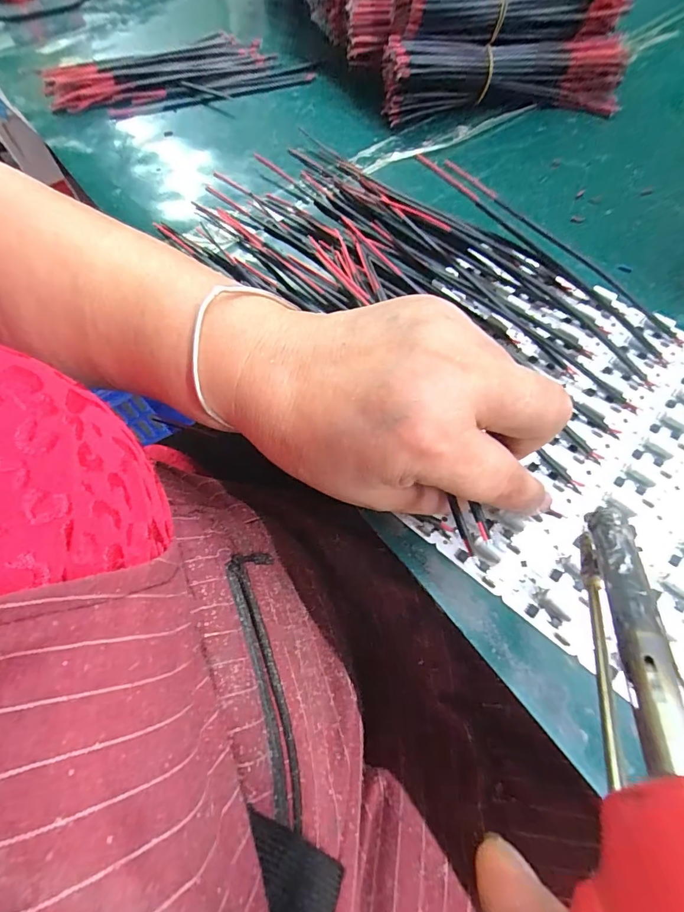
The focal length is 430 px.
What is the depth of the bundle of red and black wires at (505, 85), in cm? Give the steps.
Endpoints: (382, 80), (622, 79)
Actual size ≈ 19.6 cm
Size in the image = sqrt((622 - 382)^2 + (80 - 79)^2) = 240 px
Depth = focal length * actual size / size in the image = 430 * 19.6 / 240 = 35.1 cm
